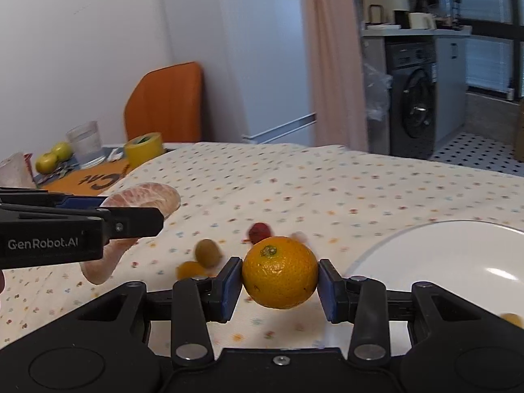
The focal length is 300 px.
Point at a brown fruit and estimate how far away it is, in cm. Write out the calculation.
Location: (208, 254)
Edge pixels: (201, 240), (214, 266)
Apparent span = sqrt((214 - 201)^2 + (266 - 240)^2) = 29 px
True span: about 2.8 cm
Depth = focal length * true span / apparent span = 300 * 2.8 / 29 = 29.0 cm
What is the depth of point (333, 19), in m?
1.031
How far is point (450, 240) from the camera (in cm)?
21.6
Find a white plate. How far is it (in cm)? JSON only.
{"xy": [501, 269], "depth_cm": 19.0}
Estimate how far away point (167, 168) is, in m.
0.506
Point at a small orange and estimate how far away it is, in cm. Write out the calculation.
Location: (280, 269)
Edge pixels: (279, 236), (279, 308)
Apparent span = 308 - 236 = 72 px
True span: about 3.3 cm
Depth = focal length * true span / apparent span = 300 * 3.3 / 72 = 13.8 cm
